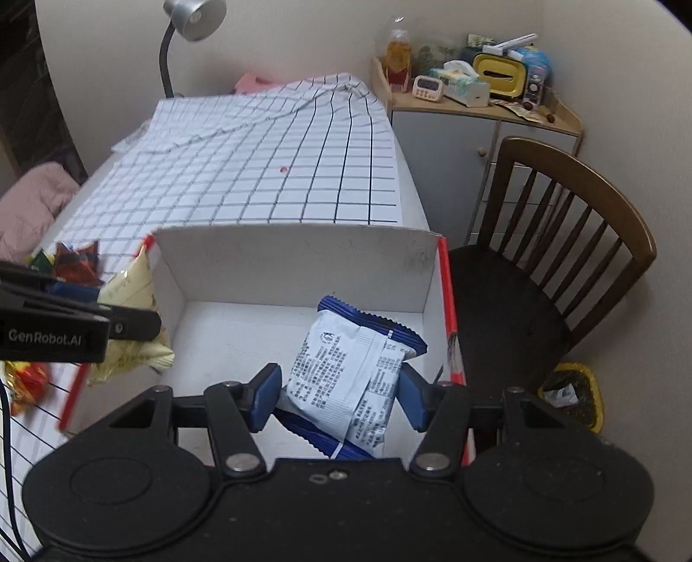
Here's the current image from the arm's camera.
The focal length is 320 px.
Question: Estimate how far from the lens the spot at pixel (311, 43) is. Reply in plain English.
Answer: From where the picture was taken, the spot at pixel (311, 43) is about 79 centimeters away.

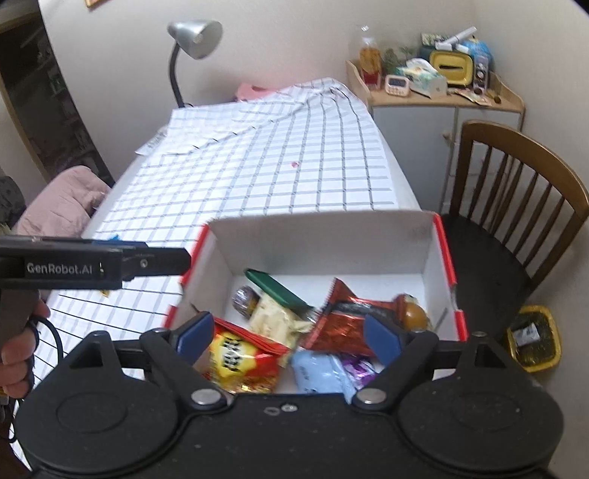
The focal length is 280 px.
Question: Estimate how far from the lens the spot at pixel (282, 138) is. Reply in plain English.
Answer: From where the picture was taken, the spot at pixel (282, 138) is about 71 centimeters away.

